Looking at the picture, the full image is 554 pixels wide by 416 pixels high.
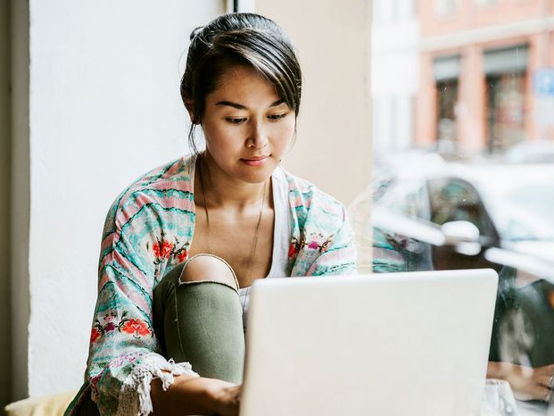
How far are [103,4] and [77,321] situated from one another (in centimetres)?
84

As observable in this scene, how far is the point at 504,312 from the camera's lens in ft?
5.05

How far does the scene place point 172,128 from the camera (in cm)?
204

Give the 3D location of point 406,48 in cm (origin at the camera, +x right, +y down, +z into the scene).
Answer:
(68, -84, 384)

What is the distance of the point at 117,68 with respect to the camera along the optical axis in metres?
1.96

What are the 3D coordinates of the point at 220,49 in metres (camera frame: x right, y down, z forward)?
(-0.09, -0.25, 1.15)

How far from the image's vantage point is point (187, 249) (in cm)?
123

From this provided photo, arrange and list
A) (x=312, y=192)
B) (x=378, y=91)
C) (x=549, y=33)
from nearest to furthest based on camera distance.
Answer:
(x=312, y=192), (x=378, y=91), (x=549, y=33)

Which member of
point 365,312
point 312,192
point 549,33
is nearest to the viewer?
point 365,312

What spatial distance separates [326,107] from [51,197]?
0.77 metres

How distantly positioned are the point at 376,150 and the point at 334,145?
0.74ft

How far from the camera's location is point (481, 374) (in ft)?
2.83

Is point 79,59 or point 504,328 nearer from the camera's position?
point 504,328

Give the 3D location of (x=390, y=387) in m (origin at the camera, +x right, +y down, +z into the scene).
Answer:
(0.13, 0.20, 0.80)

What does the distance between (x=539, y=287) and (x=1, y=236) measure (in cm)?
145

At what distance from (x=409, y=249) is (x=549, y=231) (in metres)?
0.35

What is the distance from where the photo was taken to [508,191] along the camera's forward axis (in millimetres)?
1986

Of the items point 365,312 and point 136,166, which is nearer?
point 365,312

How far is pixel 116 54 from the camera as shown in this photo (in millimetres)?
1953

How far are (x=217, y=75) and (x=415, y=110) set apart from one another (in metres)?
3.18

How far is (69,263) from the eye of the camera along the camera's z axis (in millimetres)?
1950

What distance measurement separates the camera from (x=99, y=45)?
1927 mm
